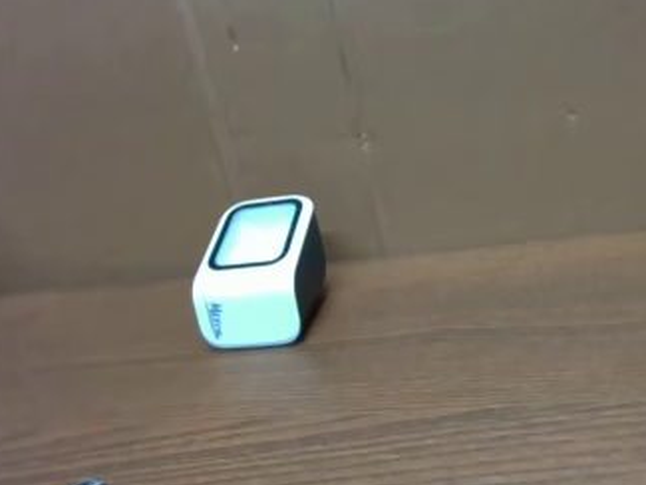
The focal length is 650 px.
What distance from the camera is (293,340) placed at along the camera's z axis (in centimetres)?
53.4

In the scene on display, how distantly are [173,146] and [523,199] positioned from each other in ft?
1.167

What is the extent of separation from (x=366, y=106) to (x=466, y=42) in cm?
10.9

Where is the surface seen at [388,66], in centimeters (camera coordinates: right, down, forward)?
(6.1, -15.9, 59.1)

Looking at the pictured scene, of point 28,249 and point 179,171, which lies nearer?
point 179,171

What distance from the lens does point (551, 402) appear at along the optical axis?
0.383 m

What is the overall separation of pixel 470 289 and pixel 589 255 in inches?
4.59

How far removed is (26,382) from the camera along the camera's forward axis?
591mm

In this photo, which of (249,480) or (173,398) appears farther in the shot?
(173,398)

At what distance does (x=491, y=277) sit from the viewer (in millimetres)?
562

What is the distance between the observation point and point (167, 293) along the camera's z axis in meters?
0.713

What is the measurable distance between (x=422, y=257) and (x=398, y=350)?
0.565ft

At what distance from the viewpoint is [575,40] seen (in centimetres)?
53.3

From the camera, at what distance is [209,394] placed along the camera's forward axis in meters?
0.496

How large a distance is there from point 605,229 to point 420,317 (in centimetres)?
21.2

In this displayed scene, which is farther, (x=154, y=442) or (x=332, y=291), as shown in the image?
(x=332, y=291)

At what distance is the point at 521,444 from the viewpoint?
1.167 feet

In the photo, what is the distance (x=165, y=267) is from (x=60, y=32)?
0.254 metres

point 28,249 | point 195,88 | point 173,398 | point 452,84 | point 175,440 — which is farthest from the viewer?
point 28,249

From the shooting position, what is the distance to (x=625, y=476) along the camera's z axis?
1.023ft

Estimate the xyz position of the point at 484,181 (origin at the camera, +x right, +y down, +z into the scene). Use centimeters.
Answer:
(15.5, -5.8, 60.6)

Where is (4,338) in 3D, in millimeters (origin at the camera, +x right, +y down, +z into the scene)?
(-313, 98, 694)

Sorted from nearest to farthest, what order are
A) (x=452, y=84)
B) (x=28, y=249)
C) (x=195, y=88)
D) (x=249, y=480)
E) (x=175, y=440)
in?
(x=249, y=480)
(x=175, y=440)
(x=452, y=84)
(x=195, y=88)
(x=28, y=249)
